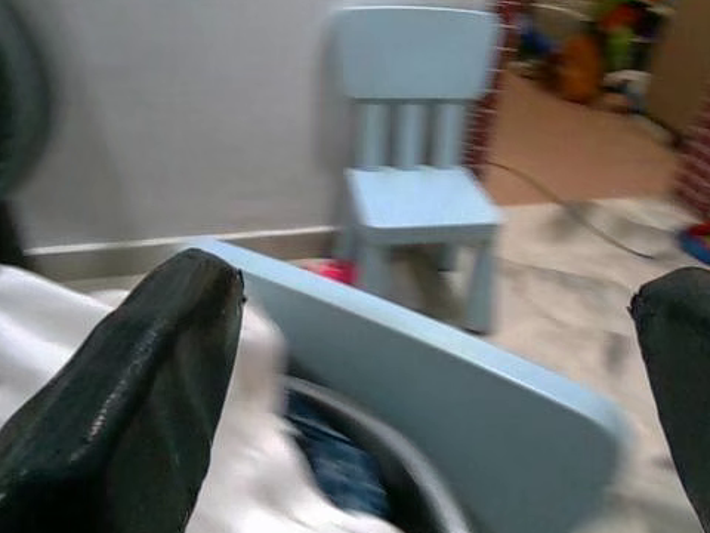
What's the camera depth reading for point [249, 428]? Measure in m.
0.299 m.
Estimate depth: point [604, 407]. Measure in m.
0.354 m.
Based on this photo, what's the distance between point [542, 406] and point [420, 133]? Measure in m.
1.085 m.
please estimate depth for point [695, 446]
Measure in m.
0.082 m.
What depth does the camera see point [542, 406] at? Measure in m.
0.351 m.
What's the camera depth reading for point [150, 369]? Measure in m.
0.068 m.
From the camera's point of view, is point [420, 133] more than 0.6 m away?
Yes.
